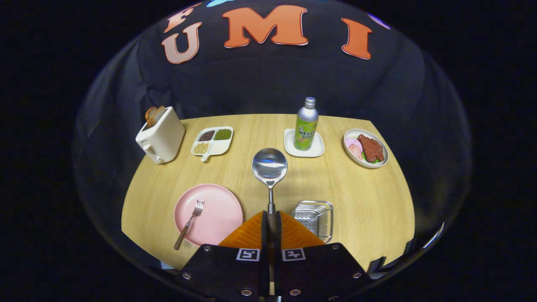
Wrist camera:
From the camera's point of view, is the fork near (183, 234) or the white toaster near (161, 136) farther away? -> white toaster
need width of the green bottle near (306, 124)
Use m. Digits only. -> 0.056
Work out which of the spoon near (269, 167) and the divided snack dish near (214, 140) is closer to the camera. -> spoon
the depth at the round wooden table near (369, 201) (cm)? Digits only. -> 30.3
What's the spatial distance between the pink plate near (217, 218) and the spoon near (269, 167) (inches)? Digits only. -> 10.5
